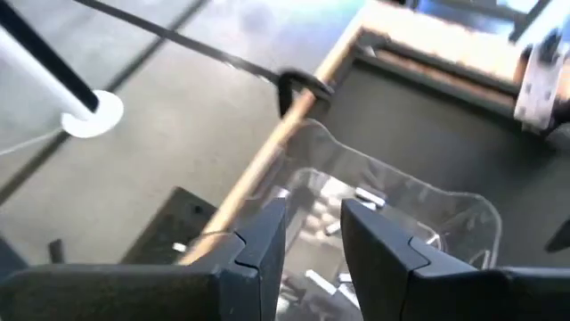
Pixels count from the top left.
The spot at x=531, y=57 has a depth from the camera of 515 mm.
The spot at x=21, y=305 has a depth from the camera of 35 mm.
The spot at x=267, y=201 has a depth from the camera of 420 mm.
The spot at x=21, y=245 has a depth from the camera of 1230 mm.
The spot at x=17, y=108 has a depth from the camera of 1571 mm.
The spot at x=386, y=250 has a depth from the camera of 68 mm.
